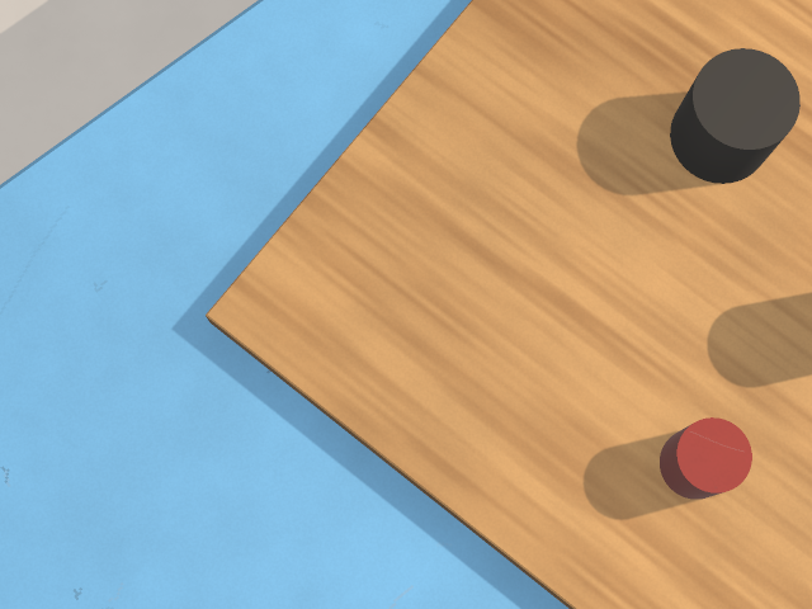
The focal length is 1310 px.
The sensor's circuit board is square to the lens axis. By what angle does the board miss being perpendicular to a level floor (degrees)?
approximately 77°

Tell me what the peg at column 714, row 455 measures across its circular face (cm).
approximately 2cm

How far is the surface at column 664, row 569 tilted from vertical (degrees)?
approximately 90°

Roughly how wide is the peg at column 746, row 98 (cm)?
approximately 3cm

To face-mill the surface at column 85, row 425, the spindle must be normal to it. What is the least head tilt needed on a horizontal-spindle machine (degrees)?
approximately 90°

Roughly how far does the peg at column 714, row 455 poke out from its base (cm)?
approximately 2cm

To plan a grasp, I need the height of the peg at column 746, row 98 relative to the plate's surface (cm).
approximately 3cm

